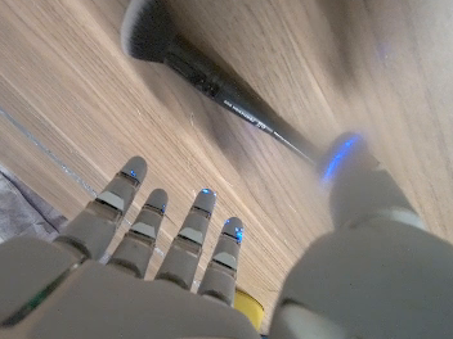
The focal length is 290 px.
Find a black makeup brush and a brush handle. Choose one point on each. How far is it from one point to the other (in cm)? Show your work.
Black makeup brush: pixel (152, 41), depth ≈ 16.0 cm
Brush handle: pixel (187, 60), depth ≈ 16.4 cm
Gap in the image plane ≈ 2.1 cm
Depth gap = 16.4 - 16.0 = 0.4 cm
Distance = √(gap in the image plane² + depth gap²) = √(2.1² + 0.4²) = 2.1 cm
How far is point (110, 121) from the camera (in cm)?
27.2
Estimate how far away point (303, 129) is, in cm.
17.3
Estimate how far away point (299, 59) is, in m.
0.144
